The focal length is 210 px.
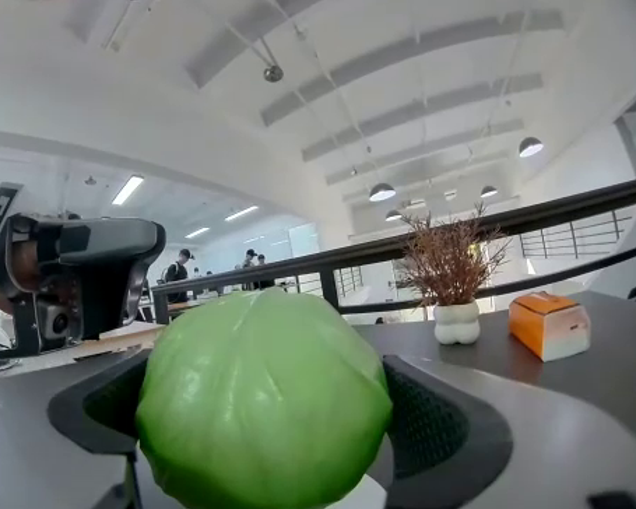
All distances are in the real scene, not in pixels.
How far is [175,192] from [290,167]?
3.163 meters

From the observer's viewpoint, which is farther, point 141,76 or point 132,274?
point 141,76

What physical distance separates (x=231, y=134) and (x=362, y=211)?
16.484ft

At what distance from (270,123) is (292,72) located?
1024mm

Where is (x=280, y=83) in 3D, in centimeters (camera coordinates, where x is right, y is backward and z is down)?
(-45.1, -268.8, -262.1)

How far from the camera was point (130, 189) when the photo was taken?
8.655 feet

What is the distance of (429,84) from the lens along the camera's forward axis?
3.145 meters

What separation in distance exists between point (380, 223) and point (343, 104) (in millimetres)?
4012

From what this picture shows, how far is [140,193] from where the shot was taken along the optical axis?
4026 millimetres

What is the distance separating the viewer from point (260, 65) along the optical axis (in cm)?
223.0

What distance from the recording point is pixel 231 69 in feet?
6.559

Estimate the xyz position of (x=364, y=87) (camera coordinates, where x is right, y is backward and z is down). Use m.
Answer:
(0.896, -3.082, -2.771)

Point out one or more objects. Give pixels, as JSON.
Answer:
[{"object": "cabbage", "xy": [262, 406]}]

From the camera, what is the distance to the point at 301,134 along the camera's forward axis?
405.8 centimetres

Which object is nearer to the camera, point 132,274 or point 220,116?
point 132,274

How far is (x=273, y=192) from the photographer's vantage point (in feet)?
11.573

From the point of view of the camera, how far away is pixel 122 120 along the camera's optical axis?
47.70 inches
